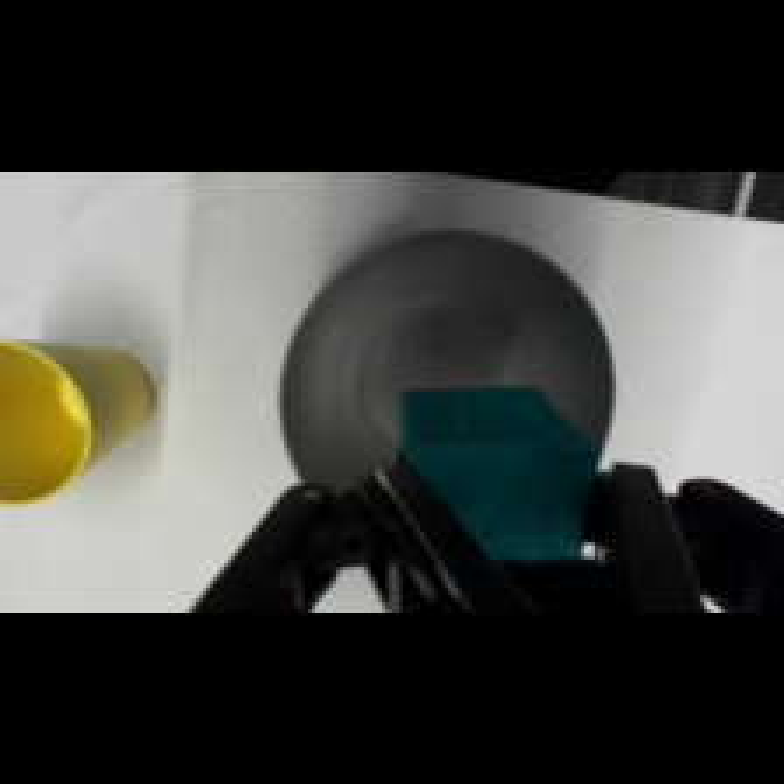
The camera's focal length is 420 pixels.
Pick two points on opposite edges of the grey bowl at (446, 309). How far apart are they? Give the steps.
Physical size ≈ 16.8 cm
Opposite edges: (285, 381), (598, 322)
Apparent size = √((598 − 285)² + (381 − 322)²) = 319 px
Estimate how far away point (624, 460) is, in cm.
29.6
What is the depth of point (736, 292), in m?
0.278
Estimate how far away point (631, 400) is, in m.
0.288
